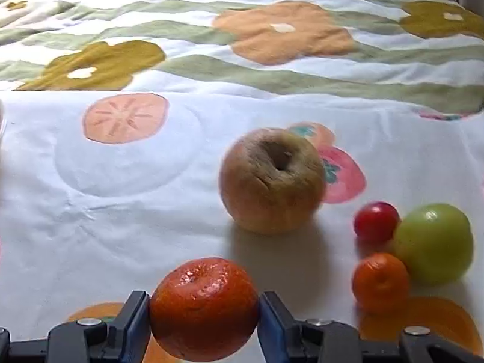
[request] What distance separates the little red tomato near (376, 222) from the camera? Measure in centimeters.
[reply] 28.4 centimeters.
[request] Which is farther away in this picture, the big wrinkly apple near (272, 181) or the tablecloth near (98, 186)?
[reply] The tablecloth.
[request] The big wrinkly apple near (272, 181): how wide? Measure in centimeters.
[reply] 7.0 centimeters.
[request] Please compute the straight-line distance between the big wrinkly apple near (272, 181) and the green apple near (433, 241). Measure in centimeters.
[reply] 10.8 centimeters.
